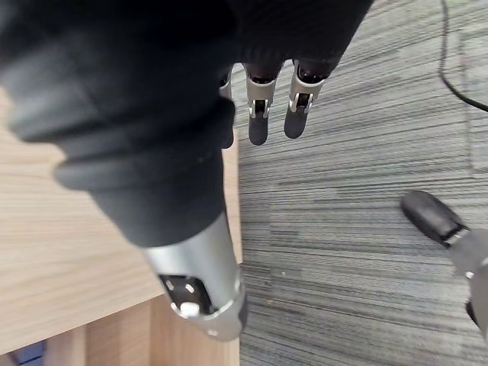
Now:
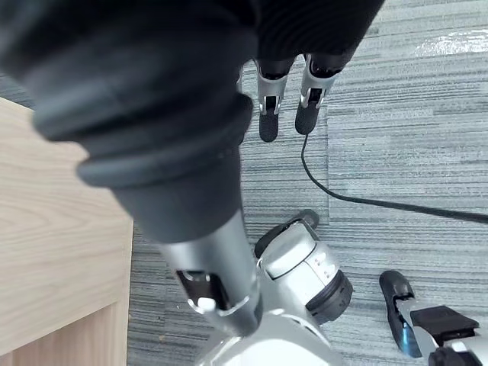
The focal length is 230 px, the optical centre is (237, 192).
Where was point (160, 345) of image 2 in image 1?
[269, 310]
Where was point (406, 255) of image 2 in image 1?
out of view
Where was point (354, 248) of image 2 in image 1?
out of view
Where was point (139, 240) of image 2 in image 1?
[243, 210]
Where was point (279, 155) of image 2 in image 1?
[395, 102]
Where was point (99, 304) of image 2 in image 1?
hidden
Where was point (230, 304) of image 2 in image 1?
on the gripper
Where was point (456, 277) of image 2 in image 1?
out of view
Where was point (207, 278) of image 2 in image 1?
on the gripper
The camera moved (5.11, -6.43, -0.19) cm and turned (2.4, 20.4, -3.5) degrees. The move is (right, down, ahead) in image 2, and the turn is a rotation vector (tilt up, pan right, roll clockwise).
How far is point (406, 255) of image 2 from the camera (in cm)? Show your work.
In image 1: out of view, so can't triangulate
Depth ≈ 54.6 cm
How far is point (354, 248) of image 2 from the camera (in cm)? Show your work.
In image 1: out of view, so can't triangulate
Depth ≈ 57.3 cm
